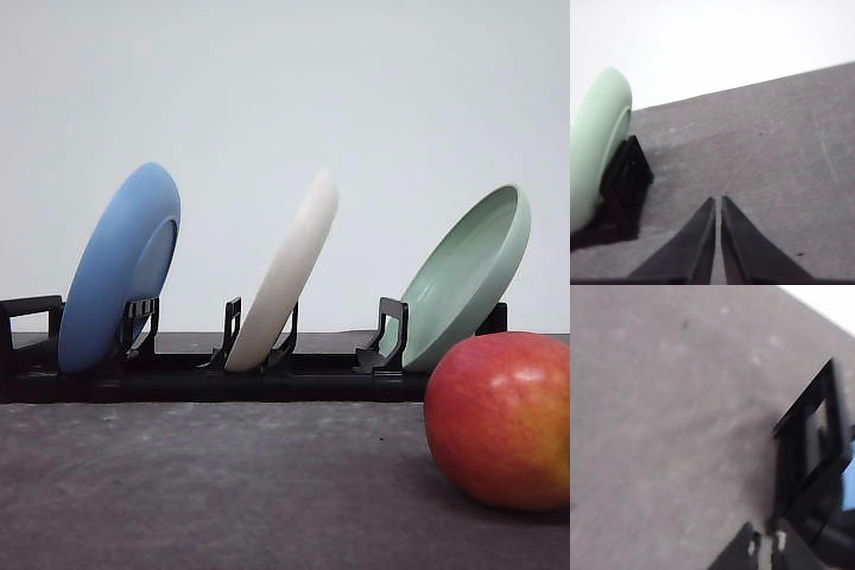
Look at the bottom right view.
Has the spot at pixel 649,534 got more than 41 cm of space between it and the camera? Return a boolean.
false
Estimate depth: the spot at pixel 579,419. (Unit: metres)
0.300 m
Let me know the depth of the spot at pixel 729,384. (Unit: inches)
16.6 in
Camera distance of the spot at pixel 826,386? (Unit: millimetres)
347 mm
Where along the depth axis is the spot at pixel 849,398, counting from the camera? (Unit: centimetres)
54.3 cm
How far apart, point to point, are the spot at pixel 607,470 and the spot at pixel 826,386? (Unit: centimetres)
16.5 cm
